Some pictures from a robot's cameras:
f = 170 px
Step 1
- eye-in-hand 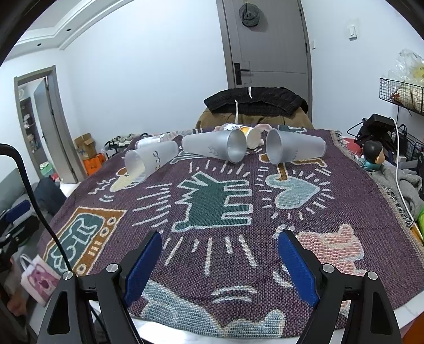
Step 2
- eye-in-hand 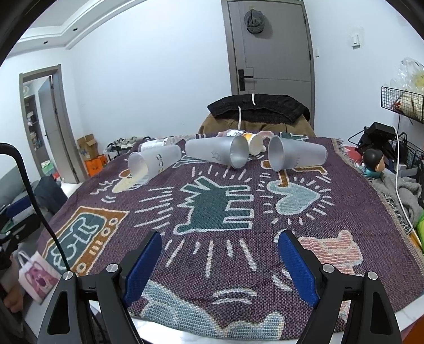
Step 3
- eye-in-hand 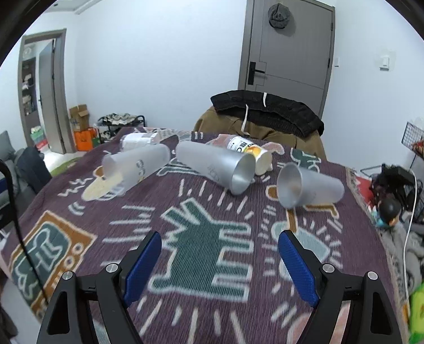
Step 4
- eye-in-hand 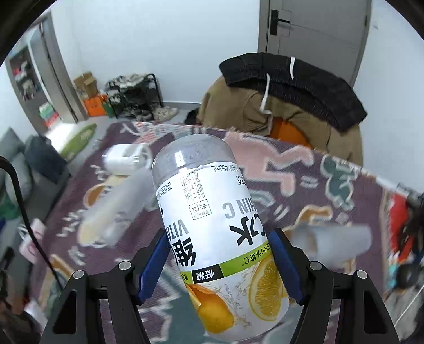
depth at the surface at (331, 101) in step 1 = 1106 mm.
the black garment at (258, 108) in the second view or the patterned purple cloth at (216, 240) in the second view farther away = The black garment.
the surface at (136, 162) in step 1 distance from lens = 413 mm.
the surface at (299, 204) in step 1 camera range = 267 mm.
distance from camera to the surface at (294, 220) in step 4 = 281 mm.
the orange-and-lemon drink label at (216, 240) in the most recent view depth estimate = 79 mm.
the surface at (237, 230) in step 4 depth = 83 mm.
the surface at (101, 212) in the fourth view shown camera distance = 234 mm.
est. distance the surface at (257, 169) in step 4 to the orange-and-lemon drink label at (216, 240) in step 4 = 290 mm.
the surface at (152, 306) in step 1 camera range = 150 mm.
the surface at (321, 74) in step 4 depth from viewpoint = 388 mm.
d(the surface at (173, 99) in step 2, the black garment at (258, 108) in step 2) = 1330 mm.
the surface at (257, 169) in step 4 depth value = 351 mm.
